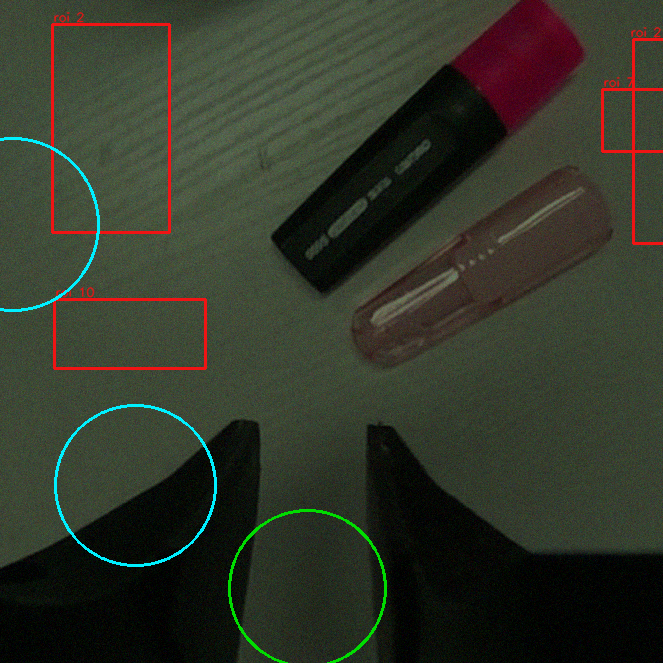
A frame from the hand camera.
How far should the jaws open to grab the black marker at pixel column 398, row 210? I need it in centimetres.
Around 2.6 cm

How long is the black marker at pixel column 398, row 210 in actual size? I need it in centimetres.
Around 10.5 cm

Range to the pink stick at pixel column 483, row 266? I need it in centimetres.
Around 22.0 cm

